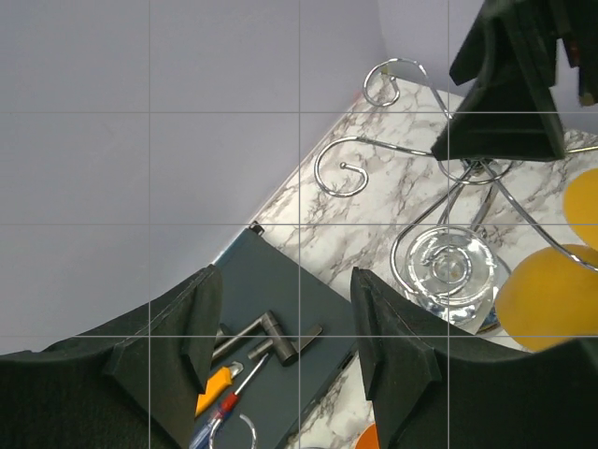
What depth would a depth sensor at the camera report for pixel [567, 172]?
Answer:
582 mm
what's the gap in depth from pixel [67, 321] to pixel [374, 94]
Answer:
238 mm
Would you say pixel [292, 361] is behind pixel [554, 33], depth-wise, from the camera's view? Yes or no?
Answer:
Yes
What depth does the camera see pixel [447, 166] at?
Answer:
657 mm
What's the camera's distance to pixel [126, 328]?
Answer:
84 mm
